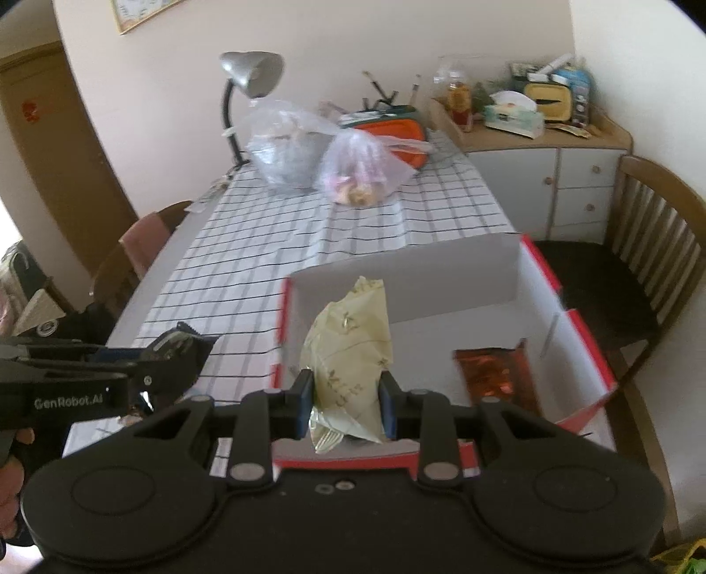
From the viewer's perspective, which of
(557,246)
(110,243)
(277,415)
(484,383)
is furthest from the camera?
(110,243)

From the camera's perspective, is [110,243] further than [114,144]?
Yes

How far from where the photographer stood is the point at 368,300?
13.9 centimetres

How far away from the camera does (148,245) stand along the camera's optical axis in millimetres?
869

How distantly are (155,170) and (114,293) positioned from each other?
1.954 feet

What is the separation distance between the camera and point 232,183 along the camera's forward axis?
2.920 ft

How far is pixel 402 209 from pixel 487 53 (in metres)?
0.760

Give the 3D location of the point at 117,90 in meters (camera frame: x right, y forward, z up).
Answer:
(-0.871, 0.821, 0.797)

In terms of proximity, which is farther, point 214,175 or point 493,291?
point 214,175

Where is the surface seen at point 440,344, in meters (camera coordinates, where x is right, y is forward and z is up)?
(0.111, 0.380, -0.052)

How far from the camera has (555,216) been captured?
84.2 centimetres

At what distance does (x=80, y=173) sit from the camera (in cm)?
173.5

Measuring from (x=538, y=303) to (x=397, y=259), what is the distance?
16.6 centimetres

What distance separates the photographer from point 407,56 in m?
0.823

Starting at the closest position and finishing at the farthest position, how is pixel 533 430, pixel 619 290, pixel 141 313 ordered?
1. pixel 533 430
2. pixel 141 313
3. pixel 619 290

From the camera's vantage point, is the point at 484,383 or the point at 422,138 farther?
the point at 422,138

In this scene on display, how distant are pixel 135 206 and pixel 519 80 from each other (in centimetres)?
157.4

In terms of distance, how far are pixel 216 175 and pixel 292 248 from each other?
755 millimetres

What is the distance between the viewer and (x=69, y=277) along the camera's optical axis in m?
1.614

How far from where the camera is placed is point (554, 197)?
0.800 meters

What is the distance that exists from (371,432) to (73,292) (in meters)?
2.401

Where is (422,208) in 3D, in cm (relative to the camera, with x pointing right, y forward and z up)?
(14.6, 60.4, 17.8)

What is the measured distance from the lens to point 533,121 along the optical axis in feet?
2.286
